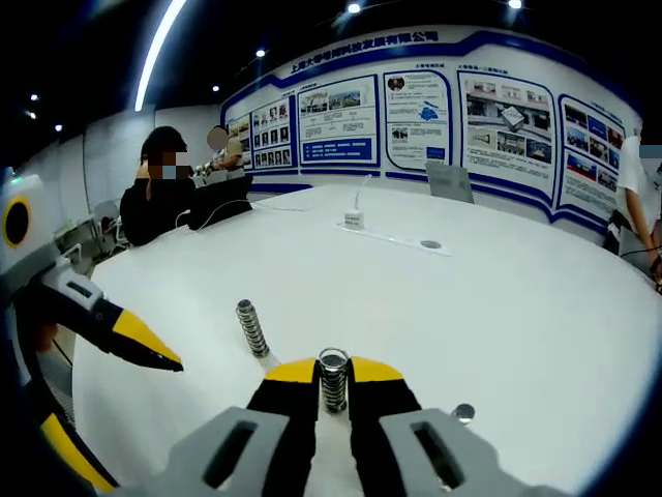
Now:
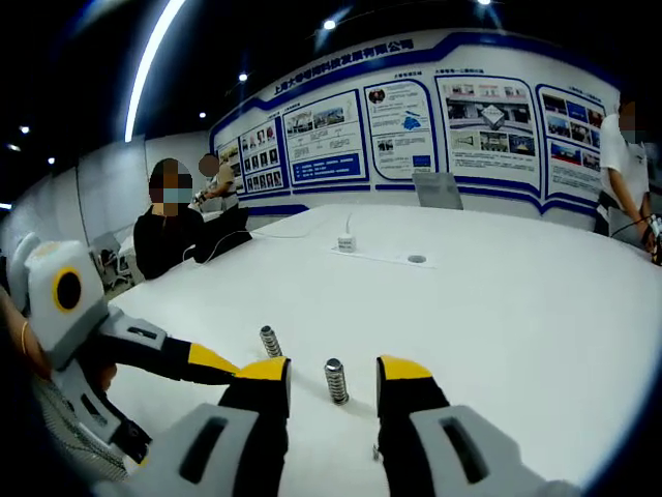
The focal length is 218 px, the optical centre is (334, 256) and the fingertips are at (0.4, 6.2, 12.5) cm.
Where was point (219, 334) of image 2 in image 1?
[197, 305]
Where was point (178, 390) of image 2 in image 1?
[136, 371]
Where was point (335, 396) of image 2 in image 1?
[329, 401]
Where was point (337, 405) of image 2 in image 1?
[332, 414]
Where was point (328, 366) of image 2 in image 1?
[325, 365]
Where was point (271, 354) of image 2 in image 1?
[250, 337]
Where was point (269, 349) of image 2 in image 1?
[247, 330]
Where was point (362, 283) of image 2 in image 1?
[369, 262]
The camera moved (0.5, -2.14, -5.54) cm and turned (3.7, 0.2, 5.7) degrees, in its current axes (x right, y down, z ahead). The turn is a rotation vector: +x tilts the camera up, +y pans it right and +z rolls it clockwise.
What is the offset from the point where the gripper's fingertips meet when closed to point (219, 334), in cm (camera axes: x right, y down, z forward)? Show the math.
Same point in image 1: (197, 305)
Lens distortion: too large to triangulate
Depth: about 28.1 cm
Right of the camera: about -17.4 cm
Down from the camera: about 11.9 cm
Offset = (right, down, depth) - fingertips = (-17.4, 11.9, 28.1) - (0.4, 6.2, 12.5) = (-17.8, 5.7, 15.6) cm
Between the fingers? no
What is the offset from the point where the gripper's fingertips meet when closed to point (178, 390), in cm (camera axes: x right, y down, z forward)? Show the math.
Same point in image 1: (136, 371)
Lens distortion: too large to triangulate
Depth: about 17.4 cm
Right of the camera: about -19.0 cm
Down from the camera: about 16.4 cm
Offset = (right, down, depth) - fingertips = (-19.0, 16.4, 17.4) - (0.4, 6.2, 12.5) = (-19.4, 10.2, 4.9) cm
Between the fingers? no
